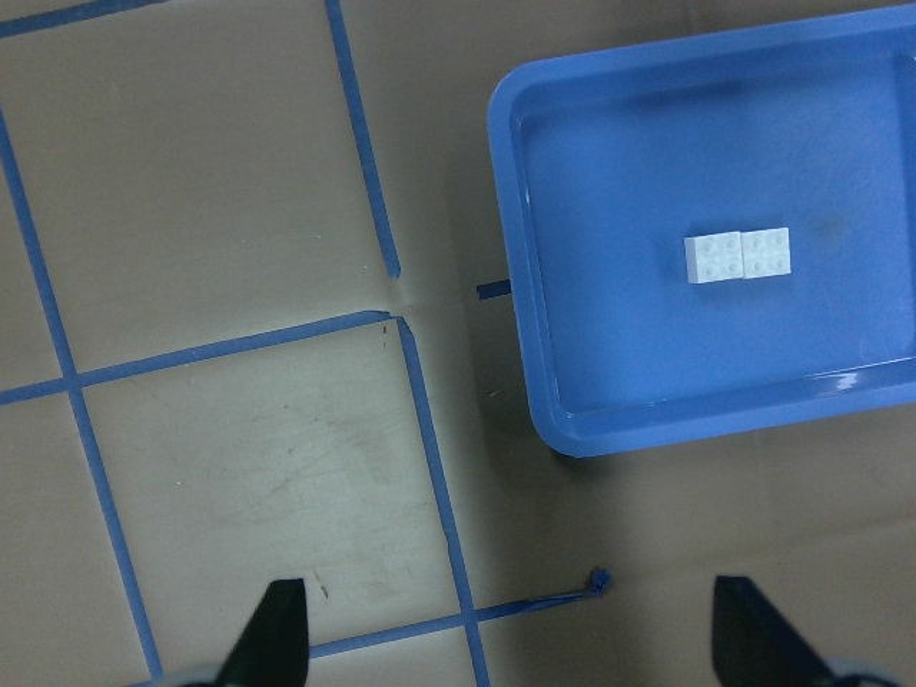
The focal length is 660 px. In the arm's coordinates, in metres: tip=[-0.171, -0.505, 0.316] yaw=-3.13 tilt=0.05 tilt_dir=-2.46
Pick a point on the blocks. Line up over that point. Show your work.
Blocks: at (737, 258)
Spot straight below the gripper: (465, 389)
Error right in the picture ≈ 0.190 m
Error up in the picture ≈ 0.090 m
Picture right, in the arm's axes = (cos(yaw), sin(yaw)) = (cos(-3.13), sin(-3.13)) = (-1.000, -0.012)
Picture up, in the arm's axes = (-sin(yaw), cos(yaw)) = (0.012, -1.000)
Move = error right × picture right + error up × picture up = 0.190 × (-1.000, -0.012) + 0.090 × (0.012, -1.000) = (-0.189, -0.092) m
Target = tip + move = (-0.171, -0.505) + (-0.189, -0.092) = (-0.360, -0.597) m
Length of the move = √((-0.189)² + (-0.092)²) = 0.210 m
Lined up already (within 0.02 m)? 0.210 ≥ 0.02, so no
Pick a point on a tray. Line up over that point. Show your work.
Tray: at (646, 359)
Spot straight below the gripper: (465, 389)
Error right in the picture ≈ 0.133 m
Error up in the picture ≈ 0.018 m
Picture right, in the arm's axes = (cos(yaw), sin(yaw)) = (cos(-3.13), sin(-3.13)) = (-1.000, -0.012)
Picture up, in the arm's axes = (-sin(yaw), cos(yaw)) = (0.012, -1.000)
Move = error right × picture right + error up × picture up = 0.133 × (-1.000, -0.012) + 0.018 × (0.012, -1.000) = (-0.133, -0.020) m
Target = tip + move = (-0.171, -0.505) + (-0.133, -0.020) = (-0.304, -0.525) m
Length of the move = √((-0.133)² + (-0.020)²) = 0.134 m
Lined up already (within 0.02 m)? 0.134 ≥ 0.02, so no
